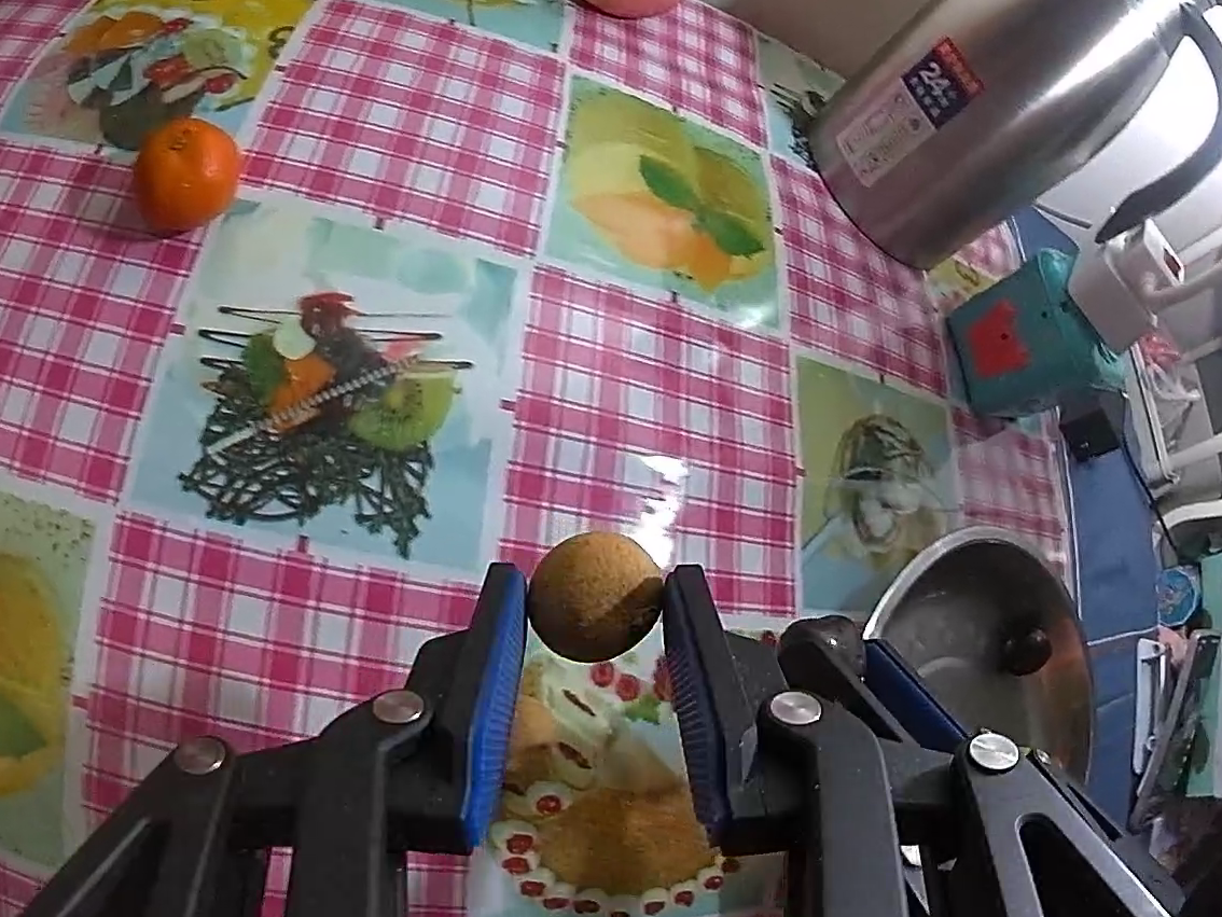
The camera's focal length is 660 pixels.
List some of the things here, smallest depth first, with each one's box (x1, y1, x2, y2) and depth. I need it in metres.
white power adapter: [1068, 220, 1184, 352]; 0.247 m
stainless steel bowl: [864, 527, 1094, 780]; 0.291 m
teal box: [946, 249, 1125, 417]; 0.306 m

